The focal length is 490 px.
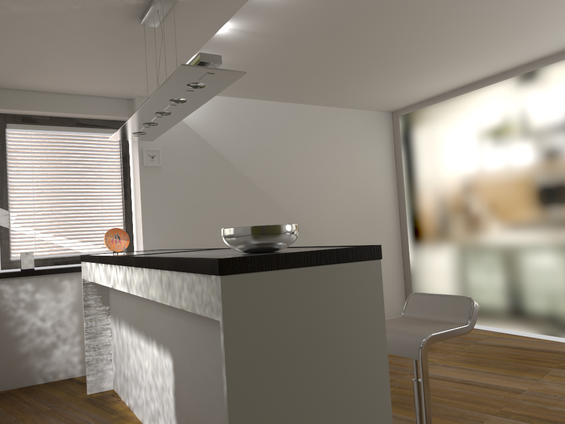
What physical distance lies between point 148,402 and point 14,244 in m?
2.35

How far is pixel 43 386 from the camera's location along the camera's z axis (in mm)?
4295

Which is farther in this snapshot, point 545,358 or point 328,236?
point 328,236

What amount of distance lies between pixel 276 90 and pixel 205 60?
3.05 m

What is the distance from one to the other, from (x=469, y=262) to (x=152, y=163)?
12.0ft

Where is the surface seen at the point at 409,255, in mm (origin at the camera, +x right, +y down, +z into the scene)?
(1662, 576, 6423)

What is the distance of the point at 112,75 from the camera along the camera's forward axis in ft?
13.9

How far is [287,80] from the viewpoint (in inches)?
195

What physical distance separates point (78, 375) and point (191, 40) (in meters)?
3.19

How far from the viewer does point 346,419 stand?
171 centimetres

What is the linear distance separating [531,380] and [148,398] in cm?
276

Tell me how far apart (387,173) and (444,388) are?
344 centimetres

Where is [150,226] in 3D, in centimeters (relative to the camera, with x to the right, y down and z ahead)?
(-131, 15, 488)

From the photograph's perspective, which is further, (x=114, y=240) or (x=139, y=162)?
(x=139, y=162)

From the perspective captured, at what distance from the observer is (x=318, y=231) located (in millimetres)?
5878

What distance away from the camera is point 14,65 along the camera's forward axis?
12.8ft

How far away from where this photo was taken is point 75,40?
3473mm

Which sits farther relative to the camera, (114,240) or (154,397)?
(114,240)

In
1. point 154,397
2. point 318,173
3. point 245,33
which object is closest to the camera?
point 154,397

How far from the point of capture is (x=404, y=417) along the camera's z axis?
3.09 metres

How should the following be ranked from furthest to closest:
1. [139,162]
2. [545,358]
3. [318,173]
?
[318,173], [139,162], [545,358]

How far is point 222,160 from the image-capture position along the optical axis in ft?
17.4

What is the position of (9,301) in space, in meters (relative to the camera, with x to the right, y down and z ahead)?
(-2.41, 0.79, 4.31)
